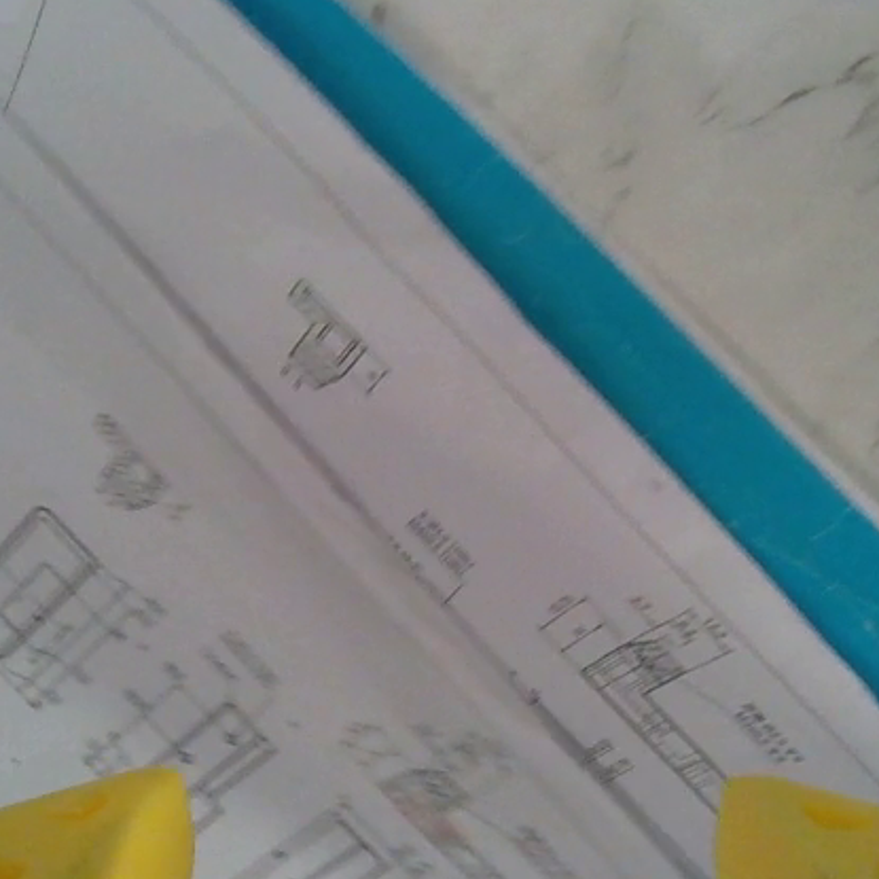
### For someone opposite the camera, to bring the blue strip closer to the files, should I say move it to your right or left?
right

### If the gripper swept sideways toward the files, which of its sides, right or left, would the gripper reach last, as seen from the camera?
left

